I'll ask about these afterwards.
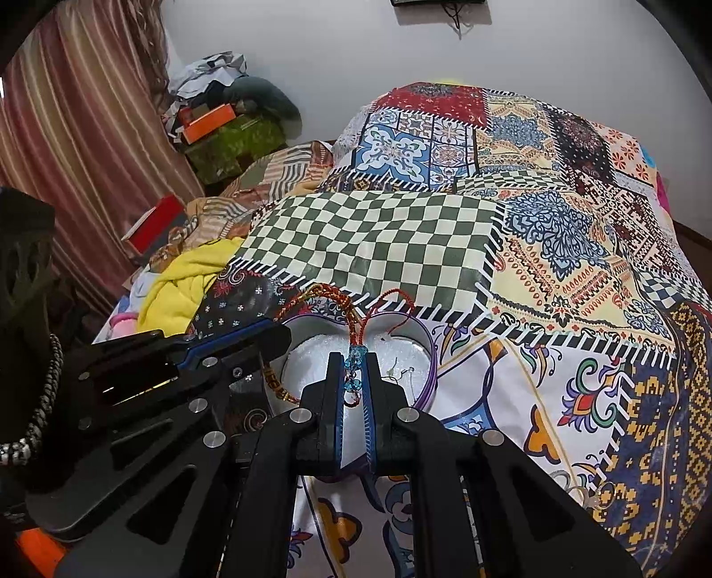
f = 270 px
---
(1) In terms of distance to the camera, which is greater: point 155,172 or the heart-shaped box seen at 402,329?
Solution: Between point 155,172 and the heart-shaped box seen at 402,329, the one lying at greater depth is point 155,172.
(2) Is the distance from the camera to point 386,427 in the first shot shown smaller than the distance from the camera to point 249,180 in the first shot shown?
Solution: Yep
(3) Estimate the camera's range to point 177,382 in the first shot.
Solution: Point 177,382 in the first shot has a depth from the camera of 3.4 inches.
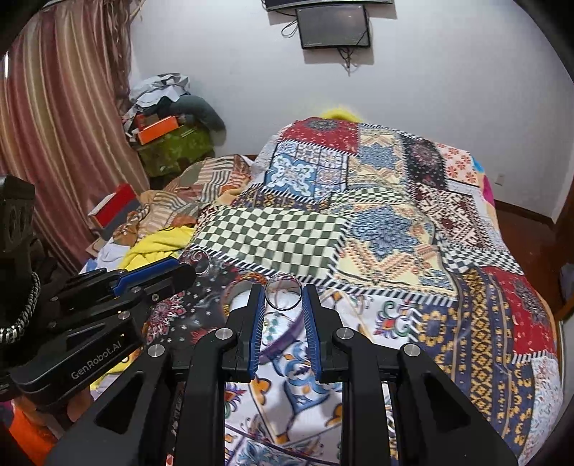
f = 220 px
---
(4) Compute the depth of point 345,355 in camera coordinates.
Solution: From the look of it, point 345,355 is 2.7 inches from the camera.
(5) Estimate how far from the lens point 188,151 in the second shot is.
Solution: From the lens, point 188,151 in the second shot is about 55.3 inches away.
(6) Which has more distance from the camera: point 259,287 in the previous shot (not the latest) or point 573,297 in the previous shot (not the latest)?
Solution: Between point 573,297 in the previous shot (not the latest) and point 259,287 in the previous shot (not the latest), the object deeper in the scene is point 259,287 in the previous shot (not the latest).
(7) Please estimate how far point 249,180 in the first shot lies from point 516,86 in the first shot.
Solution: The segment joining point 249,180 in the first shot and point 516,86 in the first shot has a length of 48.1 inches.
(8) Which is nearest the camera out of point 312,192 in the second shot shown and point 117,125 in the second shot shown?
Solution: When point 312,192 in the second shot shown and point 117,125 in the second shot shown are compared by distance to the camera, the closer is point 312,192 in the second shot shown.
